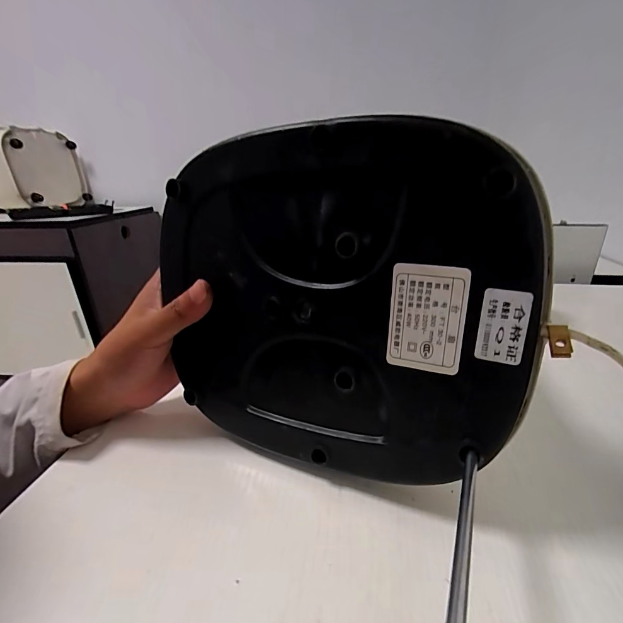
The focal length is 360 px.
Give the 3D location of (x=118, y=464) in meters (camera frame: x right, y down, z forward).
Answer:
(-0.122, 0.100, 0.237)

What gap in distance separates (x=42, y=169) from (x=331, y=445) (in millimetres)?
1854

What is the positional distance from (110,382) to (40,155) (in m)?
1.775

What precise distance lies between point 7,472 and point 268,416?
0.181 metres

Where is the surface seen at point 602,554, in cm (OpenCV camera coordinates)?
(14.3, 12.0, 15.3)

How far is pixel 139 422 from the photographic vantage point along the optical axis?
0.906ft

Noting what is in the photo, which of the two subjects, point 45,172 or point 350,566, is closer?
point 350,566

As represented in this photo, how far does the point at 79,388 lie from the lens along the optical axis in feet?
0.809

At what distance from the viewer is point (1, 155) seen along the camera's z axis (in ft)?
4.897

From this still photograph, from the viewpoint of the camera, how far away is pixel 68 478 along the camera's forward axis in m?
0.228

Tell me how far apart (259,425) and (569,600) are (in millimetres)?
176

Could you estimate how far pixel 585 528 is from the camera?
0.165 metres

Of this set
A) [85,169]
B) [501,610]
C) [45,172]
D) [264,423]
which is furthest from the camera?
[85,169]

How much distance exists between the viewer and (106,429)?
10.34 inches

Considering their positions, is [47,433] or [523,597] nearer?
[523,597]

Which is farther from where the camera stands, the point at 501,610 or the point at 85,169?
the point at 85,169

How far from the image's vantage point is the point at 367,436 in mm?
189

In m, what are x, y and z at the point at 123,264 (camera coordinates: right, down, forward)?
(-0.713, -0.172, 1.473)

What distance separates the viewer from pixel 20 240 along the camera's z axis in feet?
4.578

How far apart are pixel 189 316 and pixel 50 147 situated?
1.884 meters

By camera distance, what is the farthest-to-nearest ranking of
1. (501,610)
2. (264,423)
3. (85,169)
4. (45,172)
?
1. (85,169)
2. (45,172)
3. (264,423)
4. (501,610)

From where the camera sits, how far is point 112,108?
1.587 meters

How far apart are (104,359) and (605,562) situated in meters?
0.296
